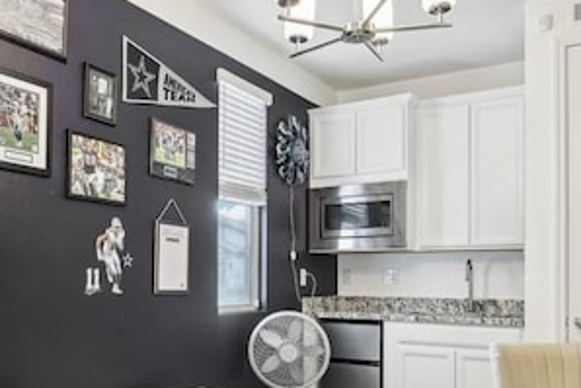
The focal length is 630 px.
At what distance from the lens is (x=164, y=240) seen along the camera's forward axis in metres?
3.27

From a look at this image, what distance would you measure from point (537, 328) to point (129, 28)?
8.97 feet

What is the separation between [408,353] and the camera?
4325 millimetres

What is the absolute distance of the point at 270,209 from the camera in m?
4.36

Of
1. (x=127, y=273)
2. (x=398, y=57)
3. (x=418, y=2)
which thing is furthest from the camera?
(x=398, y=57)

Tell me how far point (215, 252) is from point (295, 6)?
1.74 m

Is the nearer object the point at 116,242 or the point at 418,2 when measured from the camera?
the point at 116,242

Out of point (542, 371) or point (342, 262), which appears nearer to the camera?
point (542, 371)

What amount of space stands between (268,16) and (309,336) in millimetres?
1890

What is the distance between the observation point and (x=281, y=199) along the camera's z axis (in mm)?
4521

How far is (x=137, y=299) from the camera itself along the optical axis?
10.0 ft

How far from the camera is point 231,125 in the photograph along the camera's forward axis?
399 centimetres

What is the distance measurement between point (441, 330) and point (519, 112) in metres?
1.53

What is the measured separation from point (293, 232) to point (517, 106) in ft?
5.57

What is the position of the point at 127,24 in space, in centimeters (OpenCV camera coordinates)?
(-82, -83, 320)

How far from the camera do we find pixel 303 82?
4.86 meters

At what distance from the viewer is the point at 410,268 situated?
4944mm

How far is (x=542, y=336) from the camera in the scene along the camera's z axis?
11.9 ft

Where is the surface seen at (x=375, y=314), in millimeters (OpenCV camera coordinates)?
(587, 861, 4456)

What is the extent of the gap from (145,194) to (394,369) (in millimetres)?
2228

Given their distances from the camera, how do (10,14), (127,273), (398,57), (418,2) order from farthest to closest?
(398,57) → (418,2) → (127,273) → (10,14)

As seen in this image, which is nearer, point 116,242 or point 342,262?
point 116,242

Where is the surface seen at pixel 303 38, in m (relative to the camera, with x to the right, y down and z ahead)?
(0.04, -0.58, 2.51)
